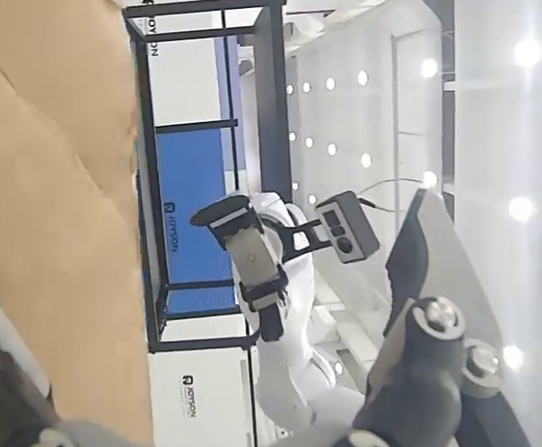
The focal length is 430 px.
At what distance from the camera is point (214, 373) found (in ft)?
11.886

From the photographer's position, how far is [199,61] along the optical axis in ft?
9.787

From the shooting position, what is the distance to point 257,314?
0.438 metres

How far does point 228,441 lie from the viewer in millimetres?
3842

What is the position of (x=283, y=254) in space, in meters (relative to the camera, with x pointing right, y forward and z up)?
(0.013, 0.505, -0.035)

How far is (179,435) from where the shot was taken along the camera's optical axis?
3.742 metres

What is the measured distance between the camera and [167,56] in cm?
292.8

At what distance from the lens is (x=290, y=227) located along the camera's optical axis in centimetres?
51.6

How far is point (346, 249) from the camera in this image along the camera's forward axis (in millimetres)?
455

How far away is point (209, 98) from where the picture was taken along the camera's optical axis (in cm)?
307.7

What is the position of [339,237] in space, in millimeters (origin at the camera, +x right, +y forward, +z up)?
(68, 449, -14)
